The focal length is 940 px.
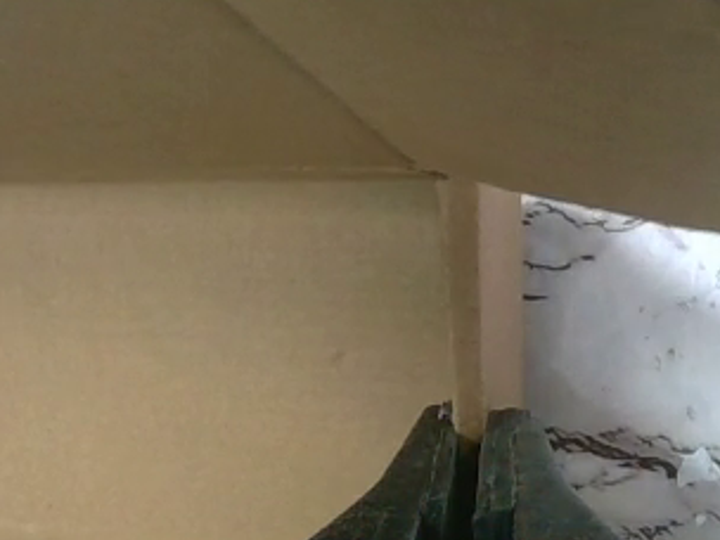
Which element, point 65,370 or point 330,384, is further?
point 65,370

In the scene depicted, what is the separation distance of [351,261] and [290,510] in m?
0.053

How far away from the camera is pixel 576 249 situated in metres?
0.192

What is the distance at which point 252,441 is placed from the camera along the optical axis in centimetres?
19.0

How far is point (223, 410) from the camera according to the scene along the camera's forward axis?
0.192 metres

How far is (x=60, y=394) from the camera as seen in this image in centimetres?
20.5

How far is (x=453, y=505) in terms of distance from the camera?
0.103 metres

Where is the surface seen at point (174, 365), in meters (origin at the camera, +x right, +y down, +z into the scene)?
(-0.036, 0.019, 0.194)

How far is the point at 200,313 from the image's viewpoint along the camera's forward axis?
190 mm

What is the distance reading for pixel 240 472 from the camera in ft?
0.631

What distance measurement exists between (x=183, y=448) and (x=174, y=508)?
0.013 m

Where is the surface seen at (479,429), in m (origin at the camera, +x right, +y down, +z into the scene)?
(0.017, 0.023, 0.131)

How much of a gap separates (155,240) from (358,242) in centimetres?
4.3

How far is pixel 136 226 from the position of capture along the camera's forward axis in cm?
19.3

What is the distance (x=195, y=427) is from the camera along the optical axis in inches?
7.66

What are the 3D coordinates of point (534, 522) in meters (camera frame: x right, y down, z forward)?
(0.018, 0.026, 0.093)

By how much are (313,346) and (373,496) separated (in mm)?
79

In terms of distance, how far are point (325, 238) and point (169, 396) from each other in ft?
0.159

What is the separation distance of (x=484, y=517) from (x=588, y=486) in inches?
3.96
